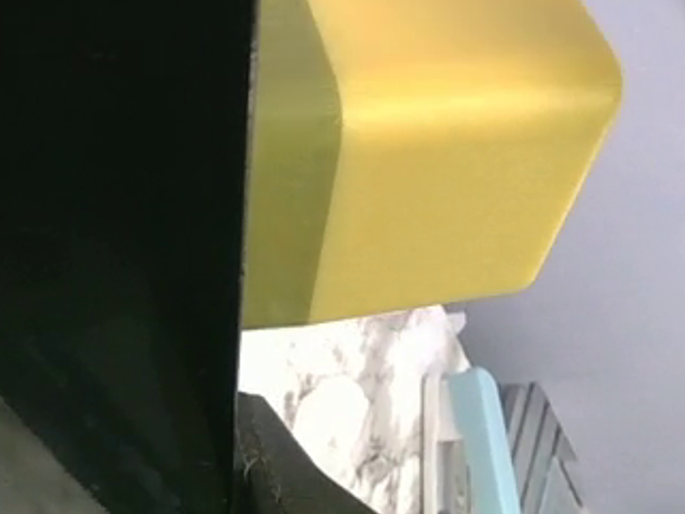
<question>what depth is the spot at pixel <634, 378> at
Tell me briefly.</question>
<answer>About 69.9 centimetres.</answer>
<question>When you look at this picture and think about how far things are from the camera, which would you say is nearer, the spot at pixel <311, 18> or the spot at pixel <178, 258>? Tell me briefly.</question>
<answer>Pretty sure it's the spot at pixel <178, 258>.</answer>
<question>what is distance between the spot at pixel <144, 170> and the spot at pixel <311, 18>
Tell me briefly.</question>
<answer>It comes to 4.7 centimetres.</answer>
<question>Which object lies further away from the lens, the spot at pixel <330, 442> or the spot at pixel <144, 170>? Tell me briefly.</question>
<answer>The spot at pixel <330, 442>, it's more distant.</answer>
<question>How much more distant from the viewpoint is the spot at pixel <664, 420> than the spot at pixel <88, 202>? Tell me briefly.</question>
<answer>By about 65.6 centimetres.</answer>
